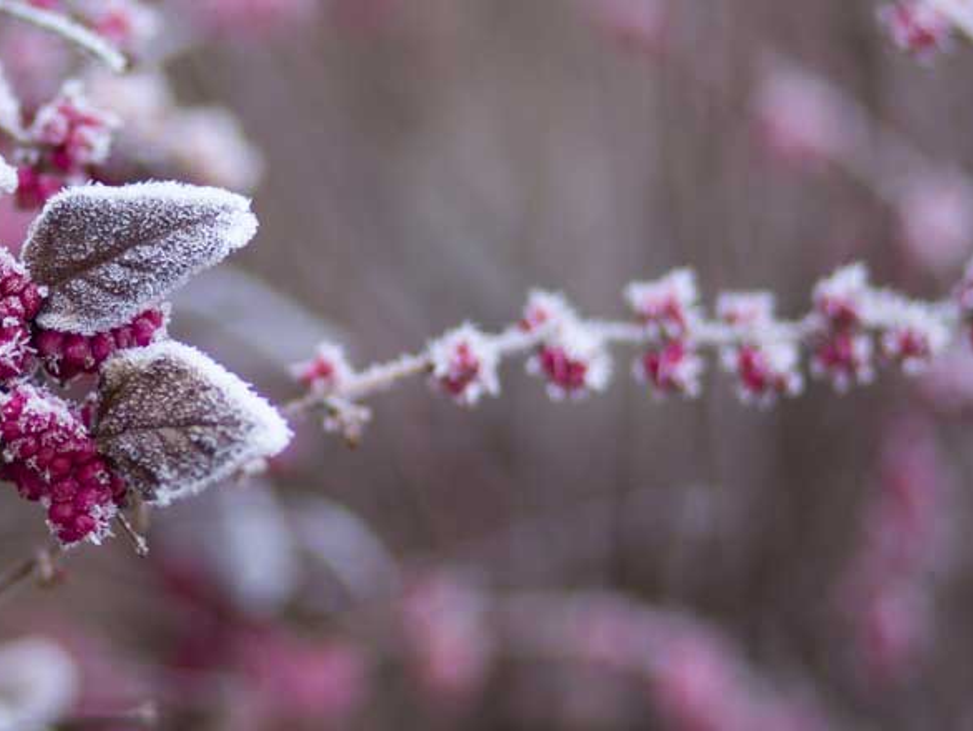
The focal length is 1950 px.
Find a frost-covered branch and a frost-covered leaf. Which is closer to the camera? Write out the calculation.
Frost-covered branch: at (734, 341), depth: about 24.3 cm
Frost-covered leaf: at (128, 248), depth: about 19.6 cm
Compare the depths: 19.6 < 24.3
Closer: frost-covered leaf
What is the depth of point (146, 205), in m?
0.196
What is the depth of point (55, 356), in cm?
20.0
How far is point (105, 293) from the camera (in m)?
0.197
